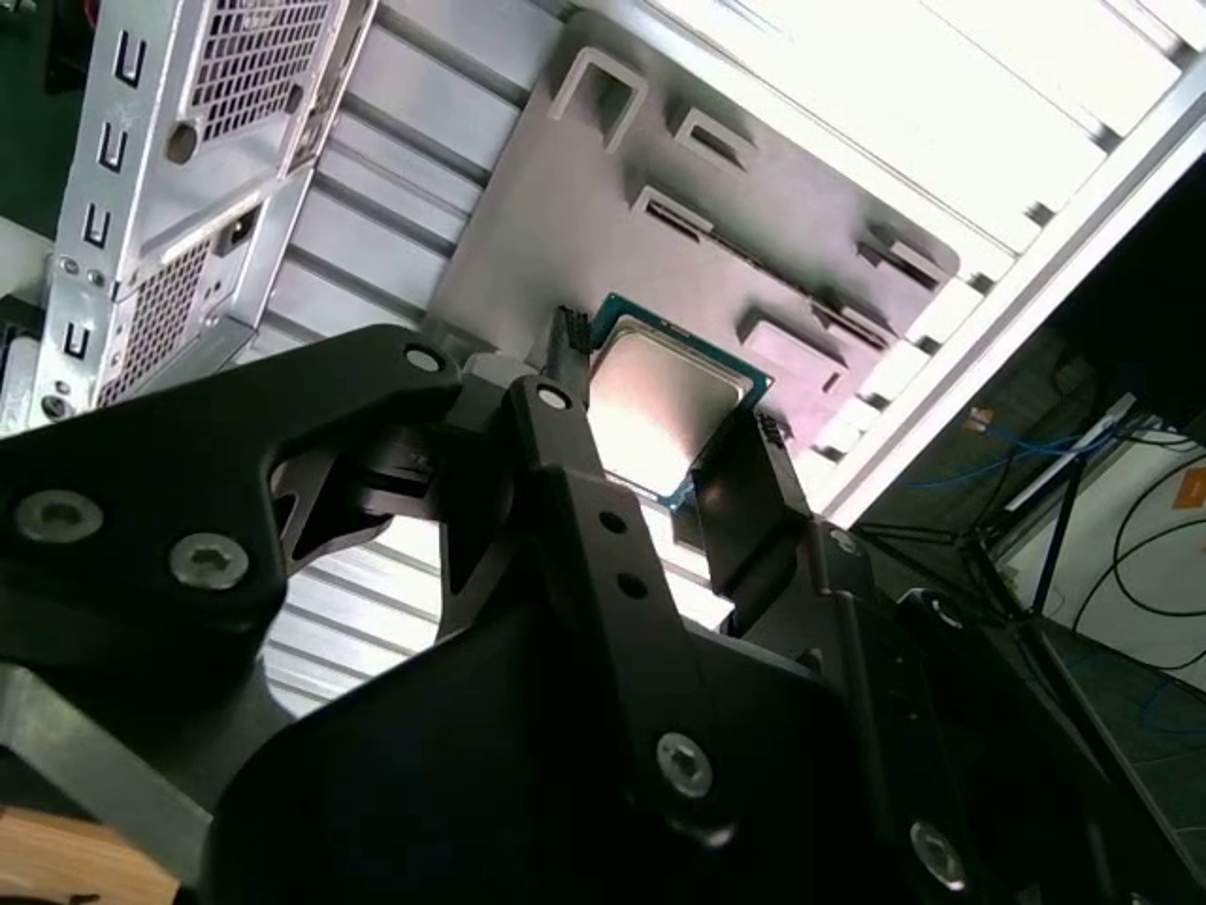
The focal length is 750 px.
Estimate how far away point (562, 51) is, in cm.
31.5
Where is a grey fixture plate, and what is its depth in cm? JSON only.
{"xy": [637, 187], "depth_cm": 34.5}
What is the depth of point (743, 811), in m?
0.062
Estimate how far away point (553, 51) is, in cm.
31.8
